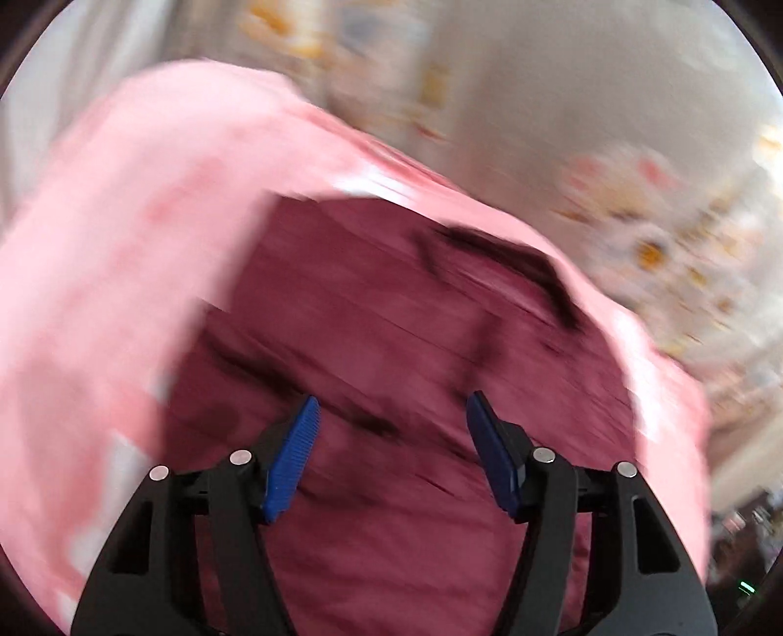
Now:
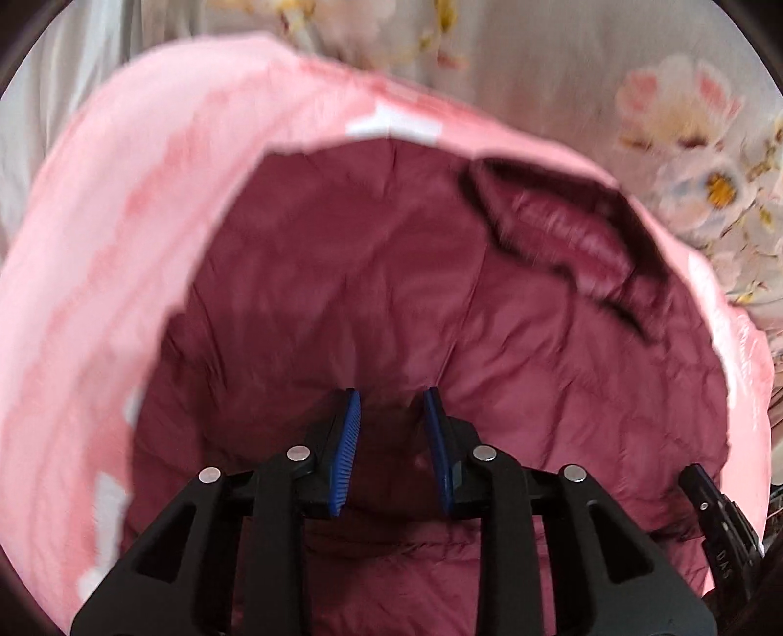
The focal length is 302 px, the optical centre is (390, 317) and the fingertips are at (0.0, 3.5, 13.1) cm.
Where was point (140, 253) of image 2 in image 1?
[162, 258]
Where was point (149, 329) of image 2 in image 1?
[172, 325]
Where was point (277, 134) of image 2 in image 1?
[284, 178]
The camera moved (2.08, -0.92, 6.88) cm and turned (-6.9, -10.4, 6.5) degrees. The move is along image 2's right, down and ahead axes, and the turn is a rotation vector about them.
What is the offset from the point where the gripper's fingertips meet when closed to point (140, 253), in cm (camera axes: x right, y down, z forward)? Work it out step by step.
In image 1: (162, 258)
Lens distortion: too large to triangulate
Estimated depth ~ 16.9 cm
Right of the camera ~ -19.3 cm
Down from the camera ~ -4.9 cm
From the fingertips = (right, down, depth) - fingertips = (-19.3, -4.9, 16.9) - (0.0, 3.5, 13.1) = (-19.3, -8.4, 3.8) cm
Would the fingertips close on that exact spot? no
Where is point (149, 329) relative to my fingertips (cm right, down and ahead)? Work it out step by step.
In image 1: (172, 325)
Lens distortion: too large to triangulate
Estimated depth ~ 14.5 cm
Right of the camera ~ -15.2 cm
Down from the camera ~ 0.8 cm
From the fingertips = (right, down, depth) - fingertips = (-15.2, 0.8, 14.5) - (0.0, 3.5, 13.1) = (-15.2, -2.7, 1.4) cm
Would the fingertips close on that exact spot? no
